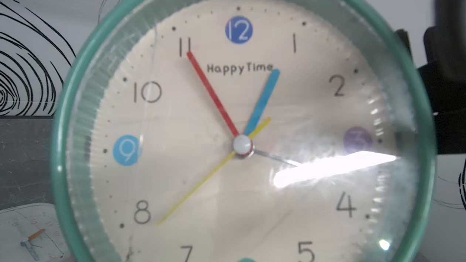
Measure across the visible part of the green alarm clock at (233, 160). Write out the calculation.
Real span ≈ 12.9 cm
Endpoints: (52, 167), (436, 153)
Span in pixels = √((436 − 52)² + (167 − 153)²) = 384 px
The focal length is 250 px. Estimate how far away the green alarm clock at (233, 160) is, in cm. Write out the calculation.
Distance = focal length × real span ÷ span in pixels = 250 × 12.9 ÷ 384 = 8.4 cm
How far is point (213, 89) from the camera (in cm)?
9.8
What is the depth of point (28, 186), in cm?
36.1
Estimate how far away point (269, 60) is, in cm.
9.8
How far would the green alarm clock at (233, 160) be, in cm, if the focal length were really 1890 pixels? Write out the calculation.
Distance = focal length × real span ÷ span in pixels = 1890 × 12.9 ÷ 384 = 63.5 cm
